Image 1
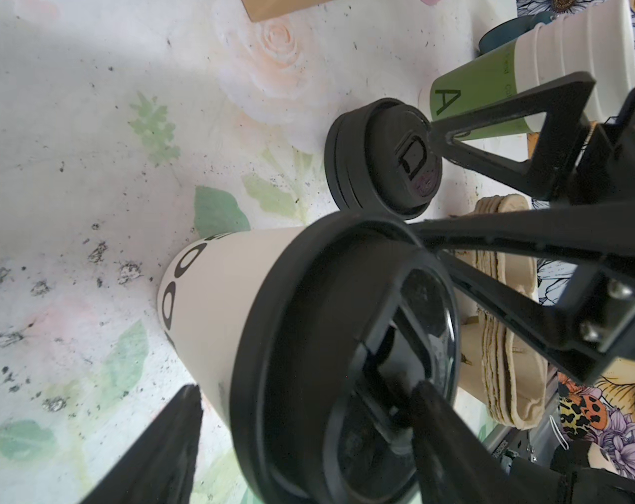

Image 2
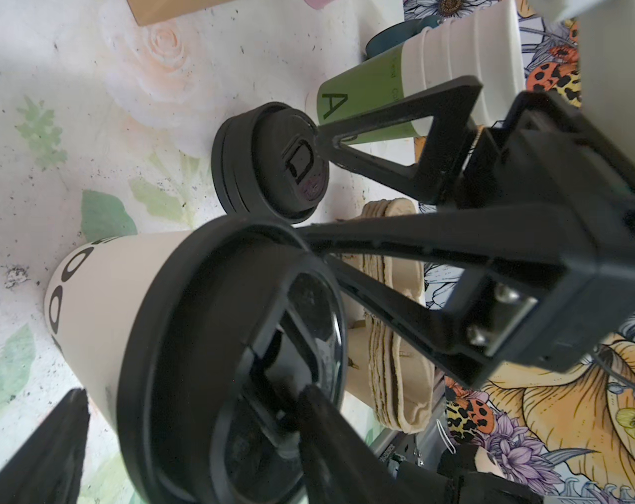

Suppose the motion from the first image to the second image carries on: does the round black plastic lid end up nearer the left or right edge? Left.
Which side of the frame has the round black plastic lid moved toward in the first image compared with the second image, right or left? Right.
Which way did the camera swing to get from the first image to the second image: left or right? Right.
